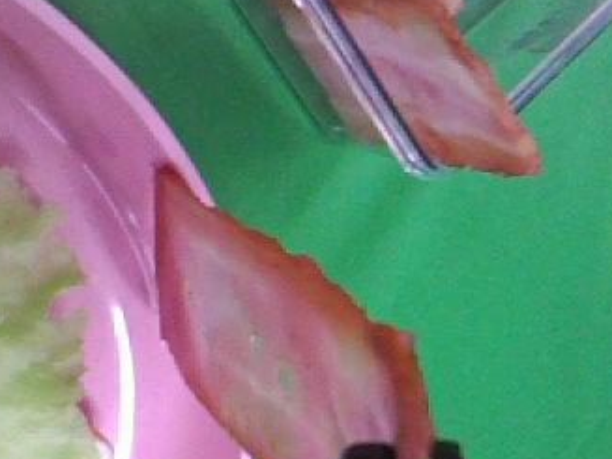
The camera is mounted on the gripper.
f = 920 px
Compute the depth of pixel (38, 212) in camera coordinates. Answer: 19.3 cm
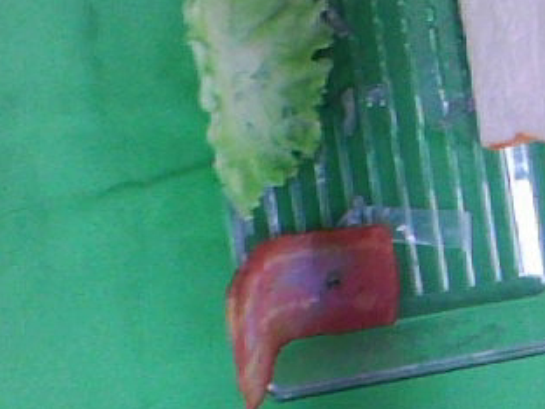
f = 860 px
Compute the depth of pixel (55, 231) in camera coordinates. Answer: 35.2 cm
